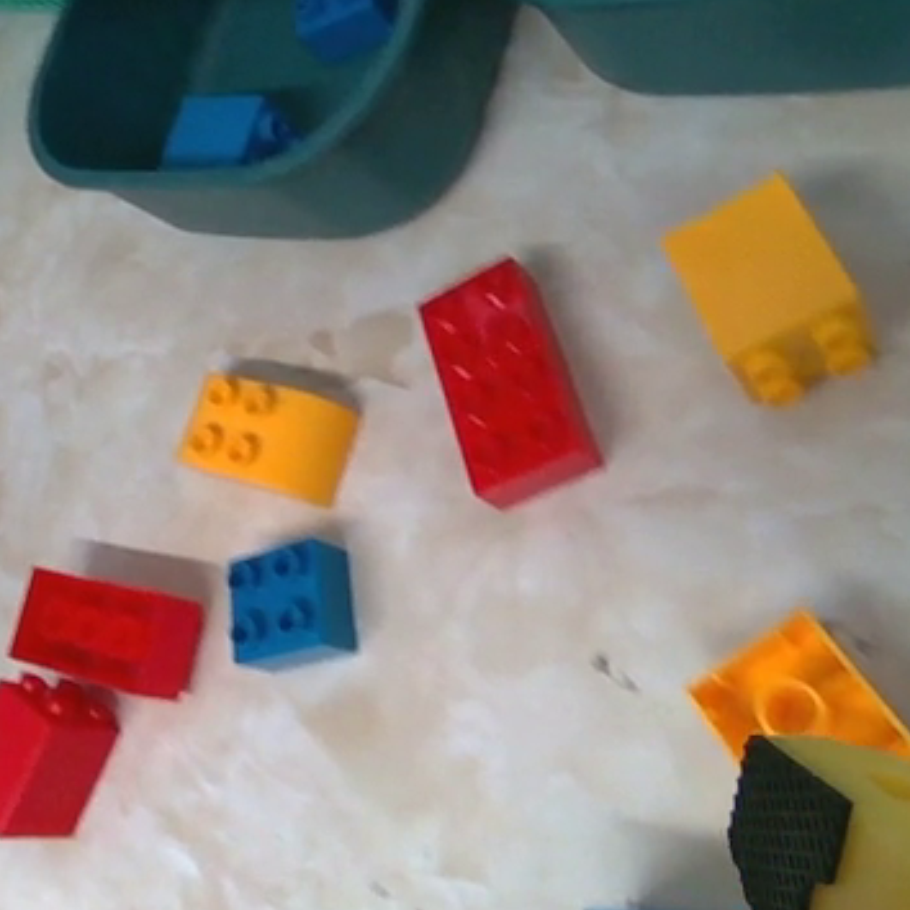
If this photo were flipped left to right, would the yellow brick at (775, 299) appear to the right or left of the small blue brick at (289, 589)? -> left
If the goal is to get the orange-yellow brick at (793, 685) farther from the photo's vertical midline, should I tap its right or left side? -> left
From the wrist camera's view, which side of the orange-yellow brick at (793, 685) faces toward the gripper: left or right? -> left
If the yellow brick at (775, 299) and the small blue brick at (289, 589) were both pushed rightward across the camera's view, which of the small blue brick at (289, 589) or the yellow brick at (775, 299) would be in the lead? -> the yellow brick
